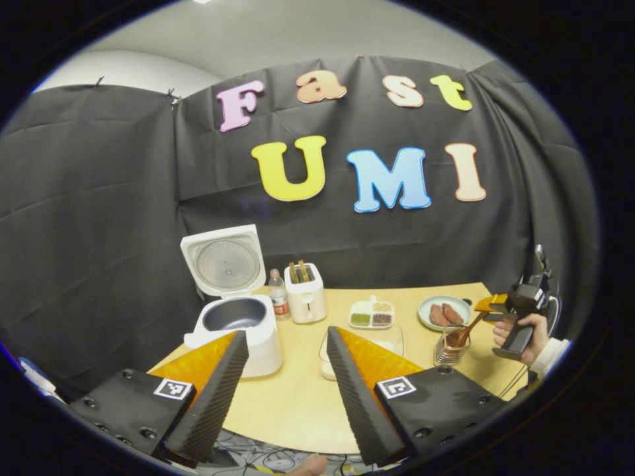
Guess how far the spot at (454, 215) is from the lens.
86.0 centimeters
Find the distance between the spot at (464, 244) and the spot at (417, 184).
41.4 centimeters
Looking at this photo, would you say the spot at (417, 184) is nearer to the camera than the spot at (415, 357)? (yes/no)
no
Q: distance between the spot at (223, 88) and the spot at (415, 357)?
174.8 centimeters
